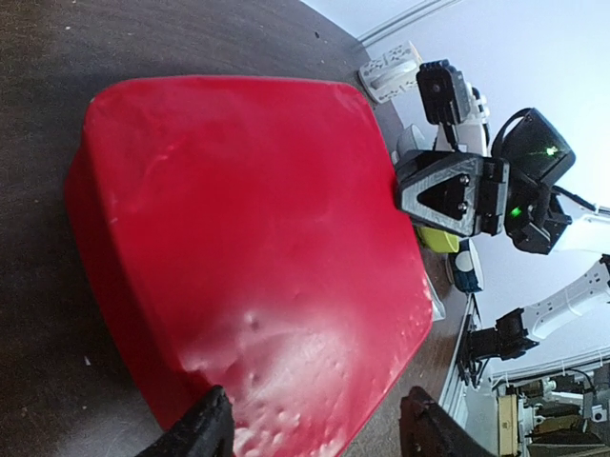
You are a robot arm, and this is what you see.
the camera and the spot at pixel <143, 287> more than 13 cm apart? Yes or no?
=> No.
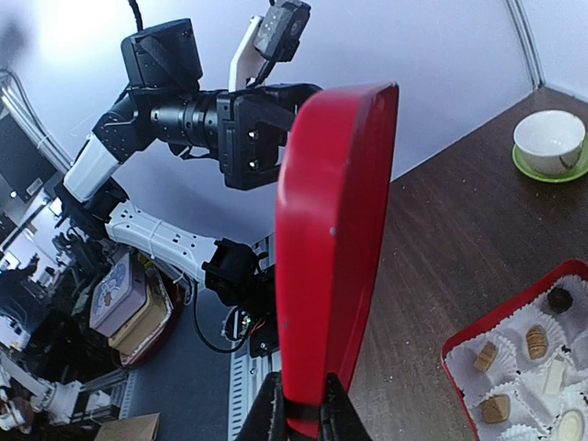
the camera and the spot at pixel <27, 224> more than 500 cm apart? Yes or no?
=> No.
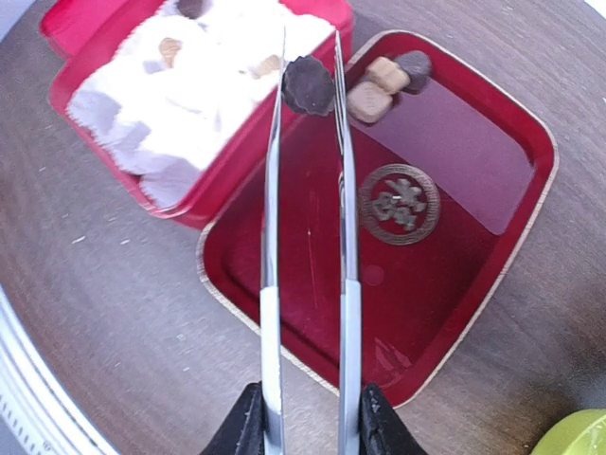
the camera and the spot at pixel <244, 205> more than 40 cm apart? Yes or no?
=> No.
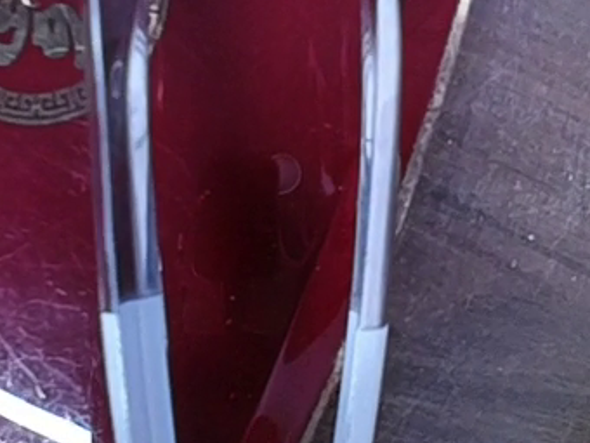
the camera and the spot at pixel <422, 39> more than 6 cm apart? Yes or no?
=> Yes.
